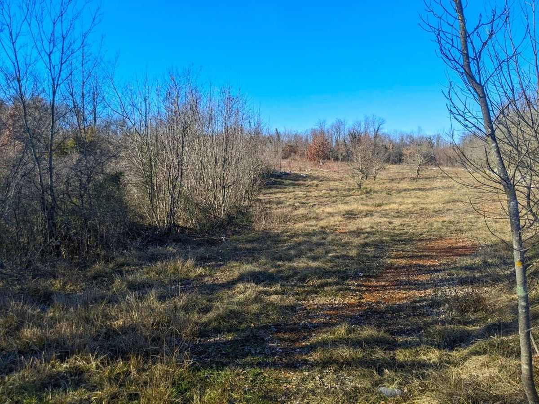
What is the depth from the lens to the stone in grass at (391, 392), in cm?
259.6
